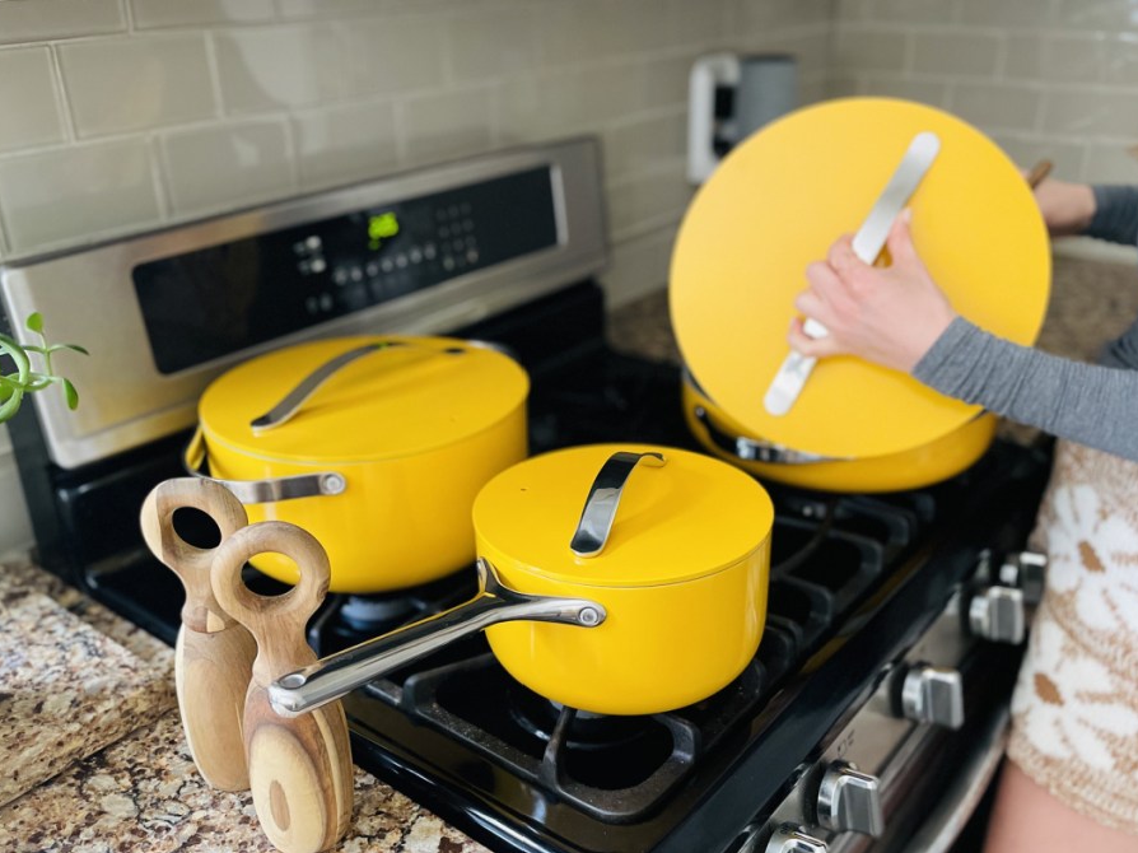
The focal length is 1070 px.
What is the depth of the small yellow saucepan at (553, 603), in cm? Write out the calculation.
Edge pixels: (281, 677), (739, 674)
True size ≈ 28.1 cm
Apparent size = sqrt((739 - 281)^2 + (677 - 674)^2) = 458 px
Depth = focal length * true size / apparent size = 1070 * 28.1 / 458 = 65.6 cm
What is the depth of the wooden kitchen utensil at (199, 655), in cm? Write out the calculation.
Edge pixels: (196, 478), (215, 789)
True size ≈ 18.8 cm
Apparent size = sqrt((215 - 196)^2 + (789 - 478)^2) = 312 px
Depth = focal length * true size / apparent size = 1070 * 18.8 / 312 = 64.5 cm
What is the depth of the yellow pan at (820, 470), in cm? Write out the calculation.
Edge pixels: (682, 406), (989, 448)
True size ≈ 27.5 cm
Apparent size = sqrt((989 - 682)^2 + (448 - 406)^2) = 310 px
Depth = focal length * true size / apparent size = 1070 * 27.5 / 310 = 94.9 cm
